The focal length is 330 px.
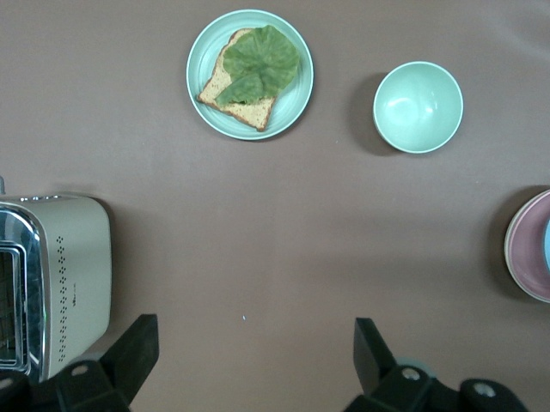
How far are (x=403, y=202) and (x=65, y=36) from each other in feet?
2.035

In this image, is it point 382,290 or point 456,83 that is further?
point 382,290

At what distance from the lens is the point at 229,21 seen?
1.717 feet

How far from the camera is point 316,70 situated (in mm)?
543

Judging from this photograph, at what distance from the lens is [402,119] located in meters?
0.540

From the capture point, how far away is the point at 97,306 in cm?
51.8

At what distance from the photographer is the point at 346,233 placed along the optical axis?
1.853 ft

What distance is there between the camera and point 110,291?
1.828 feet

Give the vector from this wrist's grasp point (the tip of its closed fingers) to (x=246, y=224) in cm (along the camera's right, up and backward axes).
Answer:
(-4.3, 3.7, -39.9)

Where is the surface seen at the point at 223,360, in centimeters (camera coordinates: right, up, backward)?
(-9.6, -26.7, -58.4)

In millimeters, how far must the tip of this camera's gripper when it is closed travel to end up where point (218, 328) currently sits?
449

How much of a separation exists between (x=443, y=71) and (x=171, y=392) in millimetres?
694

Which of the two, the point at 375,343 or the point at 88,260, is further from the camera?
the point at 88,260

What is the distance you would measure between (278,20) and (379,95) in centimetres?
19.6

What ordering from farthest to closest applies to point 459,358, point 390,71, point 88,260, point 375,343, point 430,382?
point 459,358 > point 390,71 > point 88,260 > point 375,343 > point 430,382

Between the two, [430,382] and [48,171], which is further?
[48,171]

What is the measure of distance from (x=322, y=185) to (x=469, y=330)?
363 millimetres

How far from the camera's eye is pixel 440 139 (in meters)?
0.516

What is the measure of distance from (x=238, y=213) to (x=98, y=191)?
23.9 cm

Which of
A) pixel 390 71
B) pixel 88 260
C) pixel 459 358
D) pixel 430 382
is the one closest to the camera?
pixel 430 382

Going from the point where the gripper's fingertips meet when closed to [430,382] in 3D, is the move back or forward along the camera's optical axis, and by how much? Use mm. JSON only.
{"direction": "back", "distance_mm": 61}

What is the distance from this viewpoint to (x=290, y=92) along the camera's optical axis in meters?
0.538

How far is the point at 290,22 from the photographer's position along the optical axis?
1.762 ft

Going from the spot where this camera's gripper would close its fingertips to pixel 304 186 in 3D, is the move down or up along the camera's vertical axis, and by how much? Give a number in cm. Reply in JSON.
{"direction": "up", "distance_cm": 10.1}

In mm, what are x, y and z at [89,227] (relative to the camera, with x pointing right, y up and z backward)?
(-280, -26, -494)

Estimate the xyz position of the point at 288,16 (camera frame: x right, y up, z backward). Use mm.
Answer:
(17, 313, -536)

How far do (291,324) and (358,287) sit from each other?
133mm
